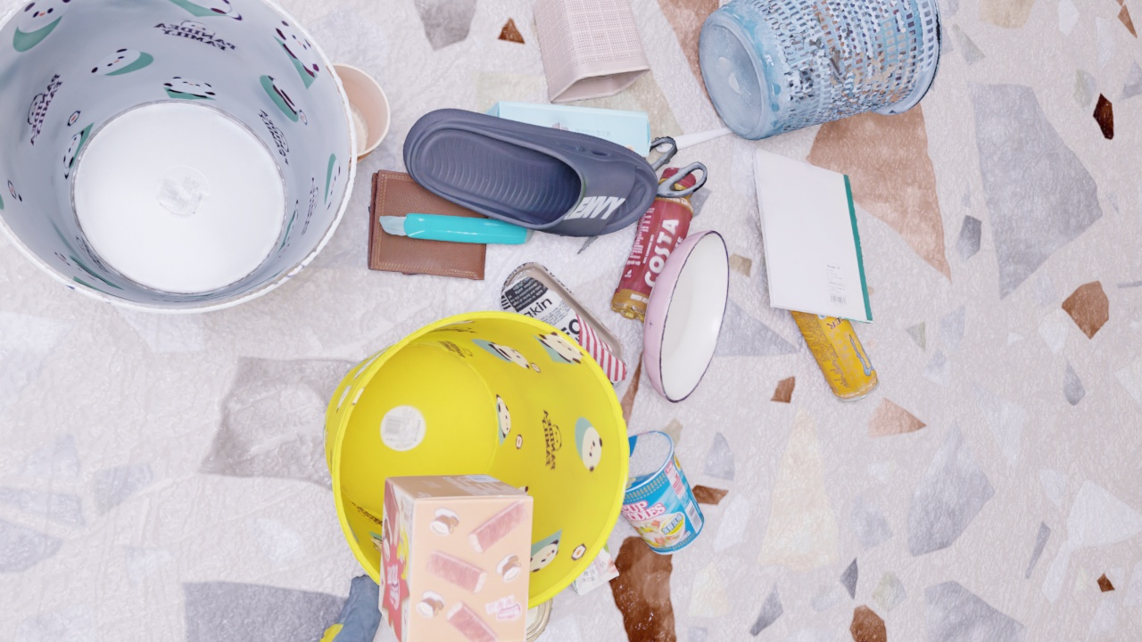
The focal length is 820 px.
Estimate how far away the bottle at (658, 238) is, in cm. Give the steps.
Edge pixels: (693, 173), (621, 314)
True size ≈ 17.9 cm
Apparent size = √((693 - 621)² + (314 - 173)²) = 158 px
Depth = focal length × true size / apparent size = 820 × 17.9 / 158 = 92.9 cm
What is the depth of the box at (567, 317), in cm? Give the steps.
Edge pixels: (502, 285), (627, 370)
True size ≈ 16.2 cm
Apparent size = √((627 - 502)² + (370 - 285)²) = 151 px
Depth = focal length × true size / apparent size = 820 × 16.2 / 151 = 88.0 cm
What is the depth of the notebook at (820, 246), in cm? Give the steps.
Edge pixels: (757, 150), (871, 320)
True size ≈ 25.0 cm
Apparent size = √((871 - 757)² + (320 - 150)²) = 205 px
Depth = focal length × true size / apparent size = 820 × 25.0 / 205 = 100.0 cm
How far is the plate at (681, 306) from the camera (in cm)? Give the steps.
Edge pixels: (713, 230), (667, 400)
True size ≈ 19.3 cm
Apparent size = √((713 - 667)² + (400 - 230)²) = 176 px
Depth = focal length × true size / apparent size = 820 × 19.3 / 176 = 89.9 cm
